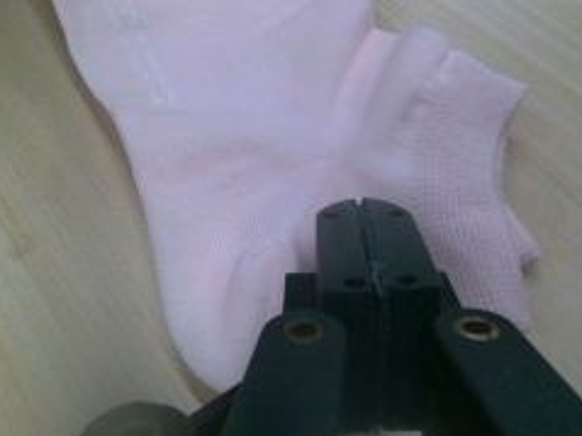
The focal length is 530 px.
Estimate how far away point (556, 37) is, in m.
0.164
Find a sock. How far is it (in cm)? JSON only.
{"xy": [286, 110], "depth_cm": 13.0}
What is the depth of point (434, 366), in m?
0.068
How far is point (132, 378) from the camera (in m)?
0.104
